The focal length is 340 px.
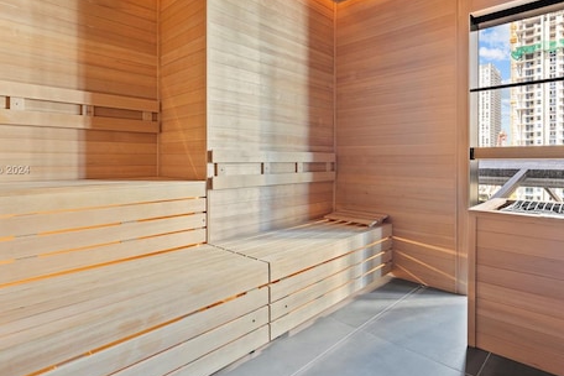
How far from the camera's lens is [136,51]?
2759 millimetres

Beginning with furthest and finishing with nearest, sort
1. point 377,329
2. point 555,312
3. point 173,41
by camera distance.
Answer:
point 173,41 → point 377,329 → point 555,312

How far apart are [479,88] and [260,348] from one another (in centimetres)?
255

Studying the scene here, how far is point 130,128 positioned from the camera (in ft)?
8.93

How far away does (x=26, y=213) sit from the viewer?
63.8 inches

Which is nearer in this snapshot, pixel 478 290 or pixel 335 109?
pixel 478 290

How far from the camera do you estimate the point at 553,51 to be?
2.70 metres

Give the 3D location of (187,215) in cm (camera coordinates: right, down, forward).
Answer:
(-65, 19, 233)

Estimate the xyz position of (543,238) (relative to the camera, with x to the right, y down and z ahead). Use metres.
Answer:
(1.36, 0.26, 1.87)

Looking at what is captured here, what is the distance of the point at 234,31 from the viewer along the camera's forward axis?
8.44 ft

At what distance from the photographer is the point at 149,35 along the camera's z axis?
283cm

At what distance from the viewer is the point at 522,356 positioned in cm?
194

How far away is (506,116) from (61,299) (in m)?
3.57

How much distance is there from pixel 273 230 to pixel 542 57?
2.56 metres

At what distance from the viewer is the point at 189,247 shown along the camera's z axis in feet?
7.66

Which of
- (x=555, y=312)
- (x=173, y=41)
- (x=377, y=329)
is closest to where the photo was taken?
(x=555, y=312)

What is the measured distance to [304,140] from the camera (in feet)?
10.8

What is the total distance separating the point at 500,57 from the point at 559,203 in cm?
142

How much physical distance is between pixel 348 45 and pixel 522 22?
146 centimetres

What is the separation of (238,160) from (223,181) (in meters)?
0.22

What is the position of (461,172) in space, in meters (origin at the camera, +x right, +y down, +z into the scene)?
(1.46, -0.13, 2.85)

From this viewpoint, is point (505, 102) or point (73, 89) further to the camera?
point (505, 102)

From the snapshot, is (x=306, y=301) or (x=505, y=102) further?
(x=505, y=102)
